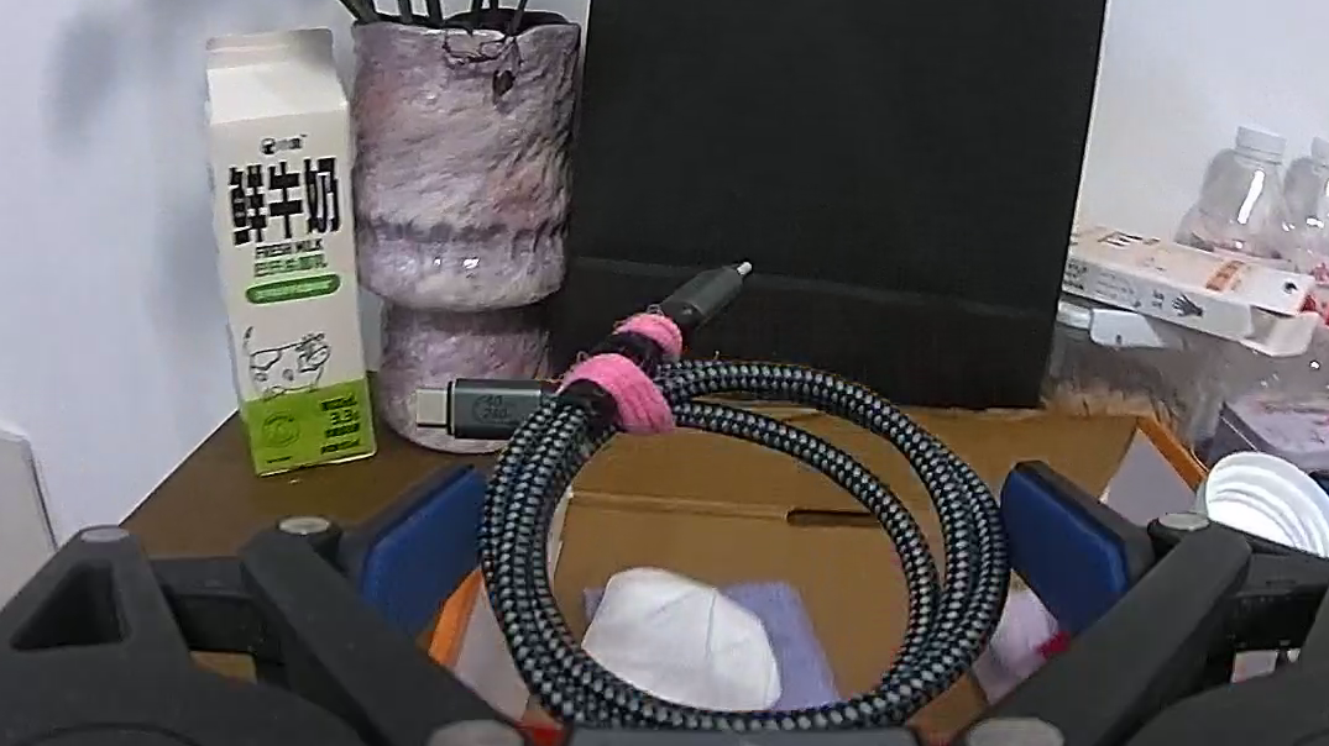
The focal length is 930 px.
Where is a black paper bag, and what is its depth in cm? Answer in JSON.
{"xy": [837, 85], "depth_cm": 44.2}
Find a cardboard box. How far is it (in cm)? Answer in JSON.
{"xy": [1235, 298], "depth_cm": 43.3}
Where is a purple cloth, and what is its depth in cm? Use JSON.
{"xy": [775, 604], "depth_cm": 39.6}
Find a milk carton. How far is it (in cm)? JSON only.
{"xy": [281, 136], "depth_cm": 41.1}
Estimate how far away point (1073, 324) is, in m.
0.470
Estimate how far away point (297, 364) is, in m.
0.447
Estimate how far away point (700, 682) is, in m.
0.323
